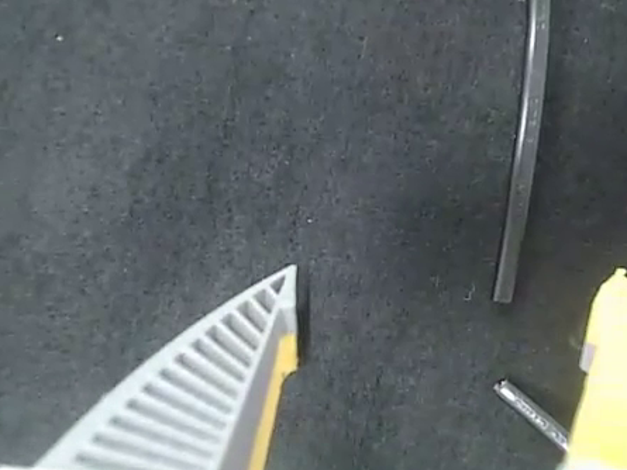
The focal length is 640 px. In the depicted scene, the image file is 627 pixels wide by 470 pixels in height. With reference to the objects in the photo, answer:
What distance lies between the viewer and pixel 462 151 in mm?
158

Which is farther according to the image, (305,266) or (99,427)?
(305,266)

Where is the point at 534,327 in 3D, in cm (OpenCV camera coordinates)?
(5.7, 2.4, 16.6)

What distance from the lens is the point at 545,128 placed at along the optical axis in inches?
6.18

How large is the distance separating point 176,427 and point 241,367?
0.048ft

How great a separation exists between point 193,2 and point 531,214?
99mm

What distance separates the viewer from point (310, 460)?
0.565ft

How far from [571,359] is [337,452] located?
6.5 centimetres

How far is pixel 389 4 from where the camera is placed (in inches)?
5.99

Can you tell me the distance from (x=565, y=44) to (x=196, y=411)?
123 millimetres

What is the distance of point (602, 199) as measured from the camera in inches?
6.29

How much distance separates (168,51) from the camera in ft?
0.506

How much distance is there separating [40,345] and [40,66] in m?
0.069

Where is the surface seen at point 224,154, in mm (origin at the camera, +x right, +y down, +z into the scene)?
(-22, -20, 159)

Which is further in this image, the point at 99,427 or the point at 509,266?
the point at 509,266

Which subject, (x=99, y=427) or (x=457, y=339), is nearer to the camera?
(x=99, y=427)

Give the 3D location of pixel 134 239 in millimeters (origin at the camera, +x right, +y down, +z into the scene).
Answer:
(-45, 1, 162)

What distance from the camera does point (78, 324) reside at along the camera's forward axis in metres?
0.166

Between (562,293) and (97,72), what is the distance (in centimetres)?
12.9

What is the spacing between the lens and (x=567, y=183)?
0.159 metres

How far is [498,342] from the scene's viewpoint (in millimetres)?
166
